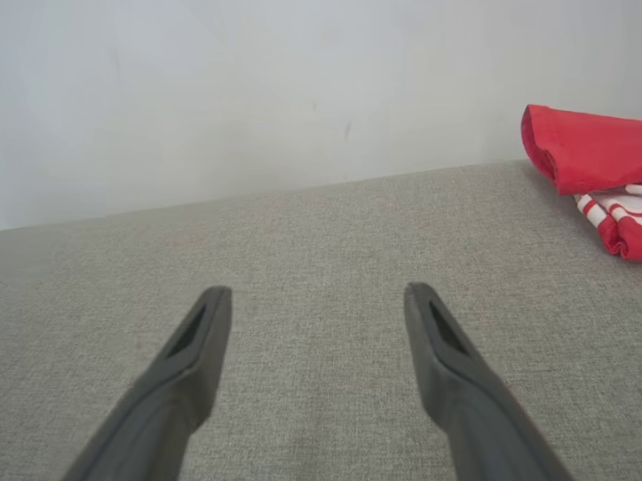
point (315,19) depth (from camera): 469 millimetres
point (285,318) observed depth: 236 millimetres
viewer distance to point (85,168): 601 millimetres
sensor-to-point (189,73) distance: 517 millimetres
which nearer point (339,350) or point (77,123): point (339,350)
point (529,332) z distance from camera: 193 millimetres
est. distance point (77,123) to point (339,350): 527 millimetres
